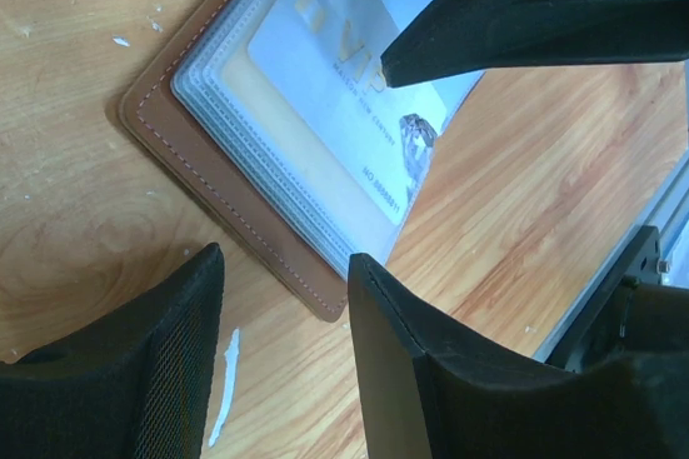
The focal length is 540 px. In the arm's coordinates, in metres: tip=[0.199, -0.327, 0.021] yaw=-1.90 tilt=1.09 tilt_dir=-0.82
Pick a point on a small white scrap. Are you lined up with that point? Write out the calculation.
Small white scrap: at (233, 347)
Going straight down, the gripper lands at: (247, 259)
Error right in the picture ≈ -0.004 m
Error up in the picture ≈ -0.027 m
Picture right, in the arm's axes = (cos(yaw), sin(yaw)) = (cos(-1.90), sin(-1.90)) = (-0.323, -0.946)
Picture up, in the arm's axes = (-sin(yaw), cos(yaw)) = (0.946, -0.323)
Move = error right * picture right + error up * picture up = -0.004 * (-0.323, -0.946) + (-0.027) * (0.946, -0.323) = (-0.024, 0.013) m
New position = tip + move = (0.199, -0.327) + (-0.024, 0.013) = (0.175, -0.314) m
Length of the move = sqrt((-0.024)^2 + 0.013^2) = 0.027 m
Lined up (within 0.02 m)? 0.027 >= 0.02, so no
